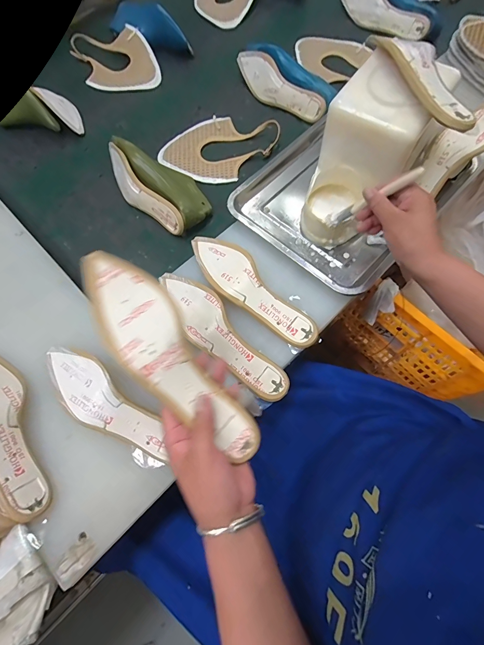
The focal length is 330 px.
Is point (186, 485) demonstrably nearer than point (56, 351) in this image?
Yes

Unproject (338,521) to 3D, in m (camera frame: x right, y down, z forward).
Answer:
(0.101, 0.207, 0.340)

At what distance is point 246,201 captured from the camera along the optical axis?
0.601m

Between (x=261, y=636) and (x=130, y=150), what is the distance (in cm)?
73.3

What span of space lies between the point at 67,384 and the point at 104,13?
1.075 metres

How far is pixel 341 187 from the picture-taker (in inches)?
21.41

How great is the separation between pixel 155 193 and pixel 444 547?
25.45 inches

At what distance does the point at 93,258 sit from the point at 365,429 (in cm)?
38.6

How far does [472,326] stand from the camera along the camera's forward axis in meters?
0.393

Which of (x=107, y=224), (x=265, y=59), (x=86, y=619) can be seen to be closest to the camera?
(x=107, y=224)

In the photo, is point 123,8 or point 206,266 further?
point 123,8

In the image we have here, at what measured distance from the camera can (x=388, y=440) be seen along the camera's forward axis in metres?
0.381

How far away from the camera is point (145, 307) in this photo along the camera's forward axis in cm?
32.9

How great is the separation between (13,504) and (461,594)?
46.4cm

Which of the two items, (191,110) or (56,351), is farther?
(191,110)

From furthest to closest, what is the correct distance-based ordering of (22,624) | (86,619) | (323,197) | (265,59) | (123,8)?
(86,619)
(123,8)
(265,59)
(323,197)
(22,624)

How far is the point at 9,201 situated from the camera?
682 mm

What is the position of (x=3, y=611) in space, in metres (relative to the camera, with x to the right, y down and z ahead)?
(-0.281, 0.341, 0.385)

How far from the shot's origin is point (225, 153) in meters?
0.735

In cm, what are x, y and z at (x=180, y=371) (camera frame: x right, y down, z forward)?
(-6.1, 4.8, 32.2)

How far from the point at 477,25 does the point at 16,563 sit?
124.7 centimetres

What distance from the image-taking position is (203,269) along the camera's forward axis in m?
0.538

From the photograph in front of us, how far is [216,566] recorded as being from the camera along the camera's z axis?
0.285m
